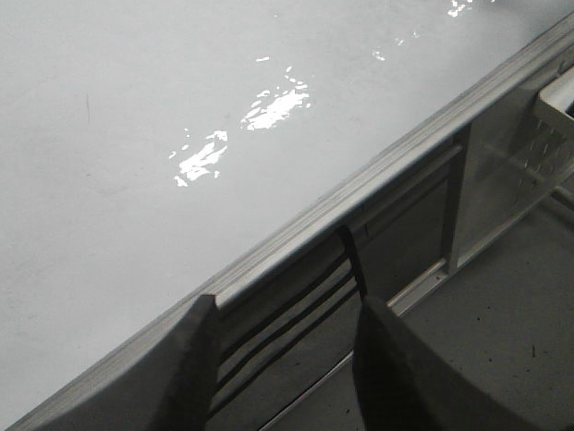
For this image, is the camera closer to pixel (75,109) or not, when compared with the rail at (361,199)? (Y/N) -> Y.
